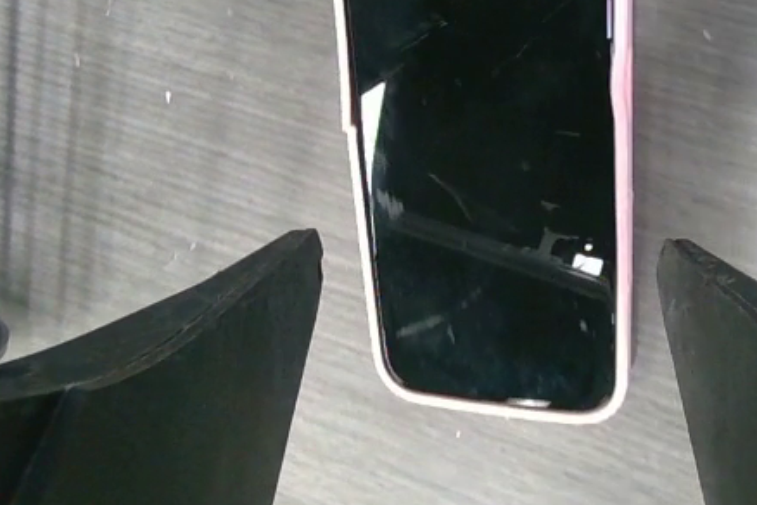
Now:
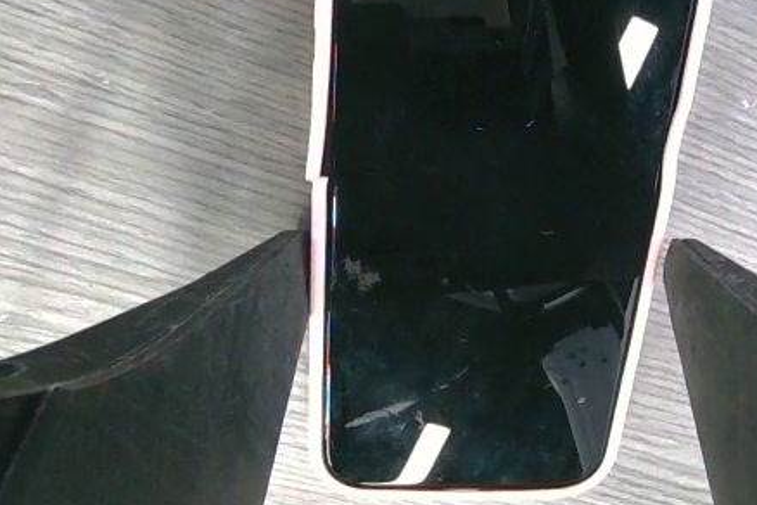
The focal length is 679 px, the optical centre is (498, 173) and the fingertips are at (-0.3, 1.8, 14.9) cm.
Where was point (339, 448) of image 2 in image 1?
[394, 355]
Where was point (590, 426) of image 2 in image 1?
[599, 356]
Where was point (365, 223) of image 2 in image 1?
[388, 163]
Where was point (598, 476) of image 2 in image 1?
[613, 407]
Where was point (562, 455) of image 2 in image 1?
[577, 382]
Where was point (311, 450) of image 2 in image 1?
[375, 355]
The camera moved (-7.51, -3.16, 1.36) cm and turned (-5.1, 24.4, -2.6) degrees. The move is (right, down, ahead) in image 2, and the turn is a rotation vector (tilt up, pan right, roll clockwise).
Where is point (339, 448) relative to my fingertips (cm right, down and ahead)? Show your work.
Same point in image 1: (394, 355)
Lens distortion: small
With the camera's turn undone = (394, 355) rotated by (5.1, -24.4, 2.6) degrees = (53, 304)
Shift in x = 53 - 339 = -286 px
Pixels from centre = 53 - 498 = -445 px
Depth = (focal length × move right - pixels from centre × move ahead) / shift = (679 × (-7.51) - (-445) × 1.36) / (-286) = (-5099.29 - (-605.2)) / (-286) = -4494.09 / (-286) = 15.7 cm
Right of the camera = (x - centre x) × depth / focal length = (339 - 498) × 15.7 / 679 = -3.7 cm
Down from the camera = (y - centre y) × depth / focal length = (448 - 173) × 15.7 / 679 = 6.4 cm
From the fingertips = (right, down, depth) - fingertips = (-3.7, 6.4, 15.7) - (-0.3, 1.8, 14.9) = (-3.4, 4.6, 0.8) cm
Between the fingers? no
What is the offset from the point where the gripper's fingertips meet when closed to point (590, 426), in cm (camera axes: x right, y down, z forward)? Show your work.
Same point in image 1: (599, 356)
Lens distortion: small
With the camera's turn undone = (599, 356) rotated by (5.1, -24.4, 2.6) degrees = (298, 294)
Shift in x = 298 - 590 = -292 px
Pixels from centre = 298 - 498 = -200 px
Depth = (focal length × move right - pixels from centre × move ahead) / shift = (679 × (-7.51) - (-200) × 1.36) / (-292) = (-5099.29 - (-272)) / (-292) = -4827.29 / (-292) = 16.5 cm
Right of the camera = (x - centre x) × depth / focal length = (590 - 498) × 16.5 / 679 = 2.2 cm
Down from the camera = (y - centre y) × depth / focal length = (426 - 173) × 16.5 / 679 = 6.1 cm
From the fingertips = (right, down, depth) - fingertips = (2.2, 6.1, 16.5) - (-0.3, 1.8, 14.9) = (2.5, 4.3, 1.6) cm
Between the fingers? no
